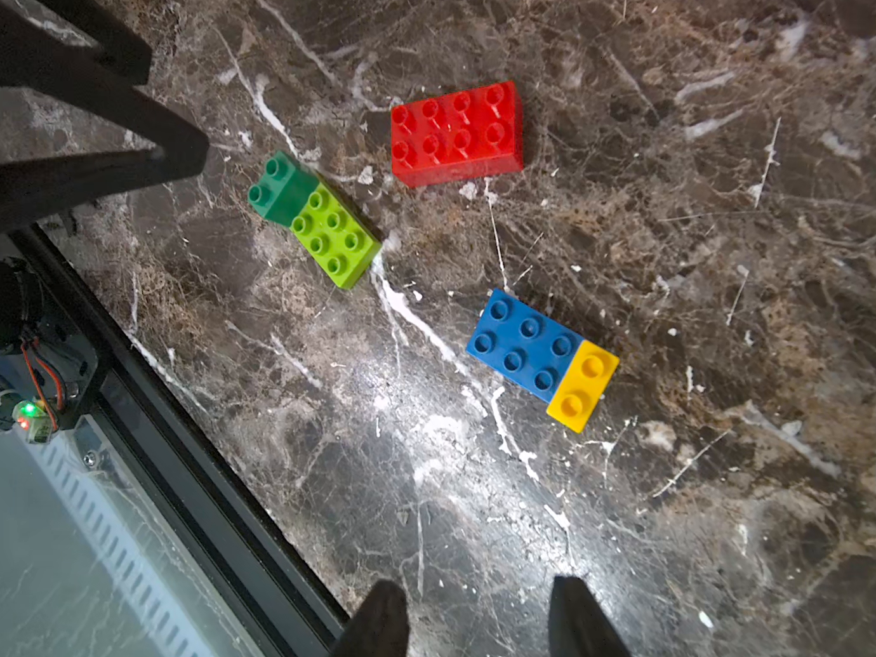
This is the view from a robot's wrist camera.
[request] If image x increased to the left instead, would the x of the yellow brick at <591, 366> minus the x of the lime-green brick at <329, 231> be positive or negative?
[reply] negative
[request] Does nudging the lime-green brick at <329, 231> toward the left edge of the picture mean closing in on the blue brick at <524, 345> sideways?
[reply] no
